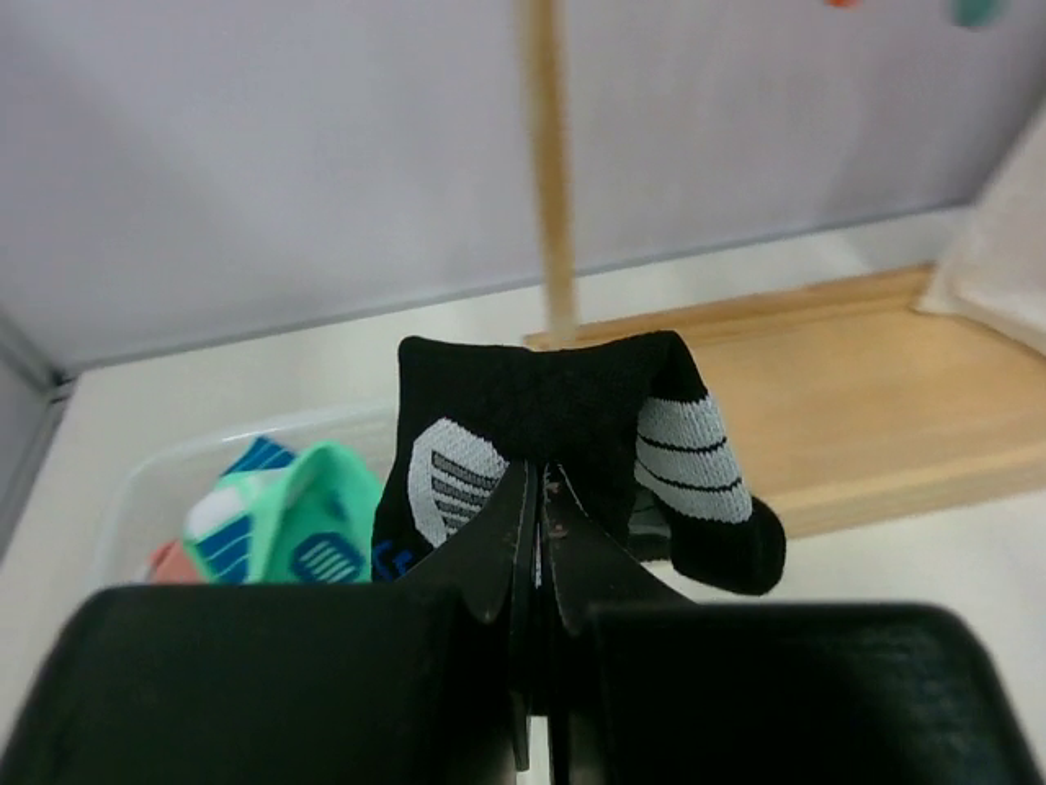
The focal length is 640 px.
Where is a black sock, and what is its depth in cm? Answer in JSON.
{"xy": [623, 412], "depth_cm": 13.3}
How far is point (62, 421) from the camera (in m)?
0.709
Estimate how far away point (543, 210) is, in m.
0.361
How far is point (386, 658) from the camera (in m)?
0.033
